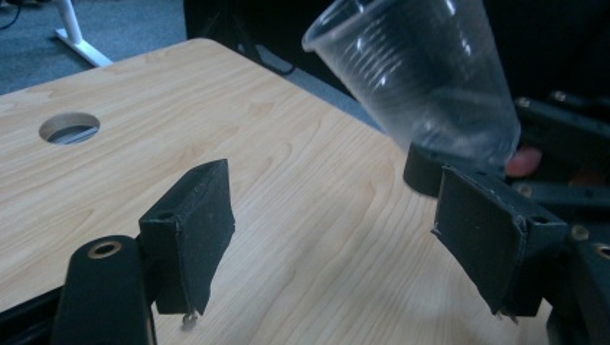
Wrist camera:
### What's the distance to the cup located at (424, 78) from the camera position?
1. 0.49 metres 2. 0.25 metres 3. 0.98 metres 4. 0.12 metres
4.

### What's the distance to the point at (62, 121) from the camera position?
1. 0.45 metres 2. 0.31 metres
2.

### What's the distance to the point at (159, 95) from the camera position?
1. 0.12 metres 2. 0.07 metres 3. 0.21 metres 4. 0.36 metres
4.

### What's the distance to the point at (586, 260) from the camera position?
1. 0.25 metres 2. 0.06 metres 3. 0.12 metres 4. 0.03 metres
2.

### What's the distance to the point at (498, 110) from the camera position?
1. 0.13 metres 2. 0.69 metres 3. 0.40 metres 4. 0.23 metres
1.

